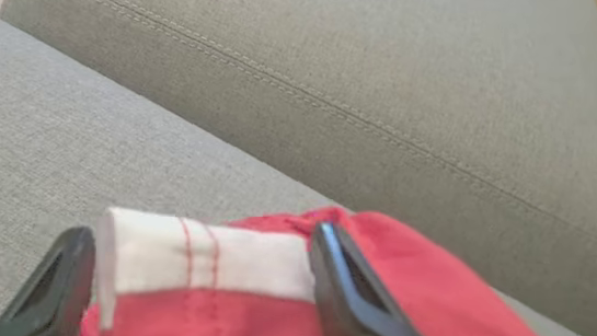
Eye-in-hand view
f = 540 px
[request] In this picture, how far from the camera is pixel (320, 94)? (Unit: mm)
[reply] 393
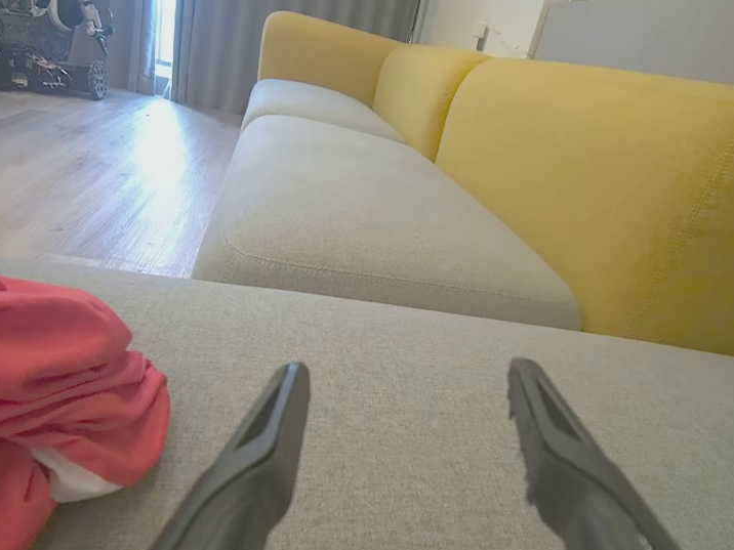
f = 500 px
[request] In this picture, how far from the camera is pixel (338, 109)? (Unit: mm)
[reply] 2038
